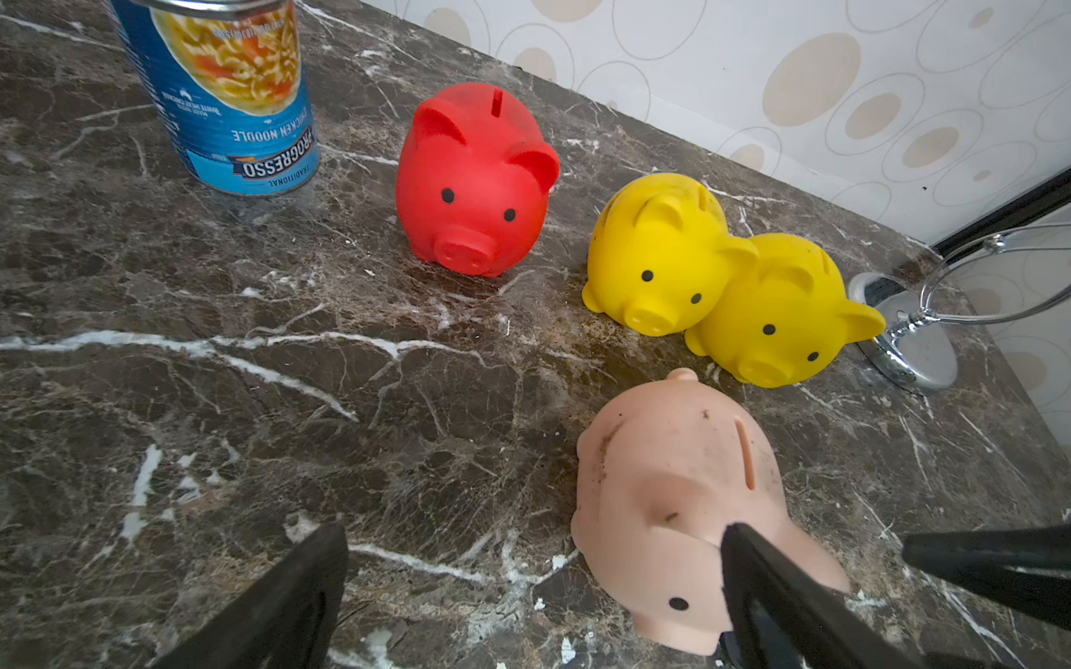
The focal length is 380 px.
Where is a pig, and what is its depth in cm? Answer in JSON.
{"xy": [782, 321], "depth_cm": 25.7}
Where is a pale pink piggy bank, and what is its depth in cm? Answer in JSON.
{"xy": [678, 465], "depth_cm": 16.4}
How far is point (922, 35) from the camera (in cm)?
43.6
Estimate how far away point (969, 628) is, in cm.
29.5
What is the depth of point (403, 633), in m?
0.183
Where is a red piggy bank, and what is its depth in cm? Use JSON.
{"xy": [477, 165], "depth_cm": 20.7}
